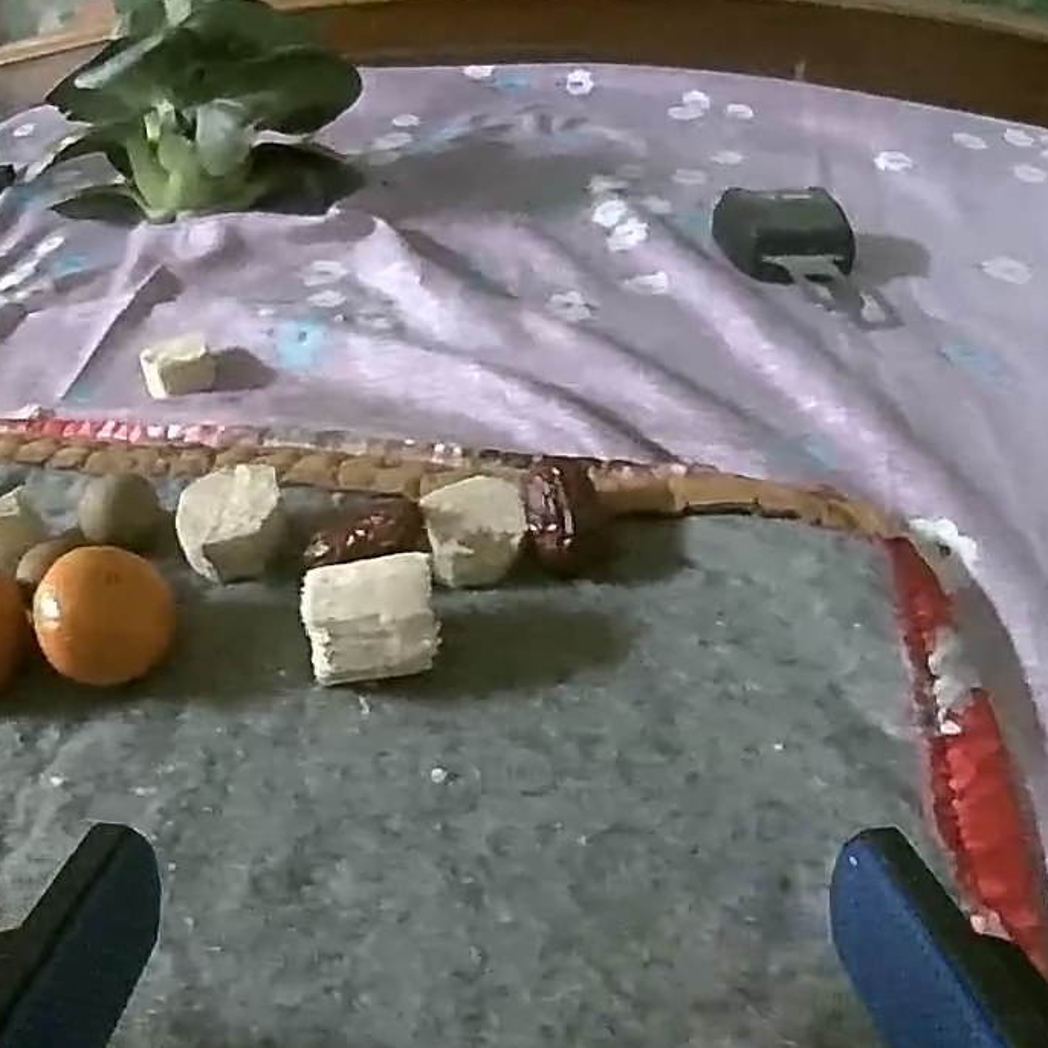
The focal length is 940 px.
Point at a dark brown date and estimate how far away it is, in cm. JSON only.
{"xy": [388, 526], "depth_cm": 21.9}
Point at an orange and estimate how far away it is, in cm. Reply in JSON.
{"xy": [100, 608], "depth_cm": 19.8}
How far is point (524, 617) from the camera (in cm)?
21.7
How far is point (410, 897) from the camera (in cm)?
17.0
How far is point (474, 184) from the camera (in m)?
0.425
